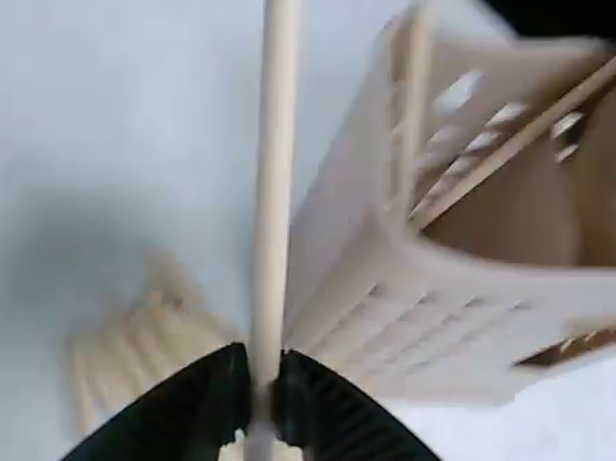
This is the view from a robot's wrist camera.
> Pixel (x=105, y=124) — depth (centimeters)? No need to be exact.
31cm
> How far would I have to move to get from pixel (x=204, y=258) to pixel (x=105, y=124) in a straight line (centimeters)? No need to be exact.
8cm
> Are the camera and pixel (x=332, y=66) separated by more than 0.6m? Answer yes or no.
No
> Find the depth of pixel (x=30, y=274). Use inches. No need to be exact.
11in
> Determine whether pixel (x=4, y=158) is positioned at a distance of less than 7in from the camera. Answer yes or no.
No
